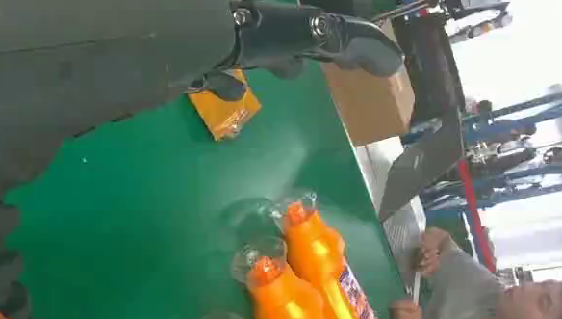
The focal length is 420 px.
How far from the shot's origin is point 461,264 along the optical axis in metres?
1.060

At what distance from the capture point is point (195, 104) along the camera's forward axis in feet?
1.396

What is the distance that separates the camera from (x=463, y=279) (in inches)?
40.12

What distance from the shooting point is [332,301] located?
476 millimetres

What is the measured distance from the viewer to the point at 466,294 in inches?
38.67
